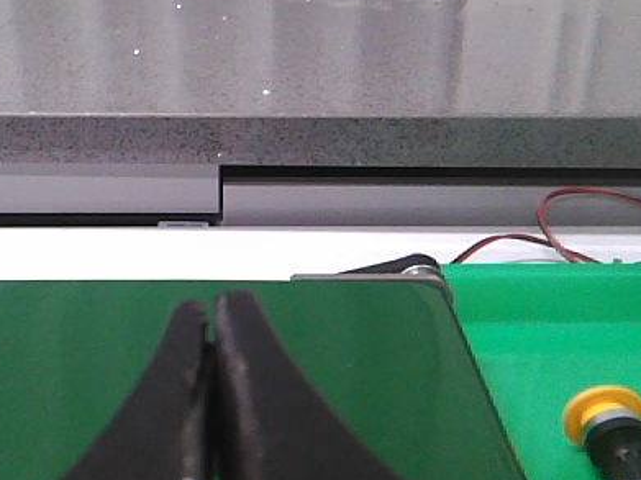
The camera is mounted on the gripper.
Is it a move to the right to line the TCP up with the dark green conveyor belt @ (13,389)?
no

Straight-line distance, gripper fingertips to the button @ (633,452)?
around 310 mm

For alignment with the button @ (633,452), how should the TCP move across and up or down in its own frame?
right by 179 mm, down by 177 mm

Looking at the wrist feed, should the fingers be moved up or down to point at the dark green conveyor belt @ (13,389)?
down

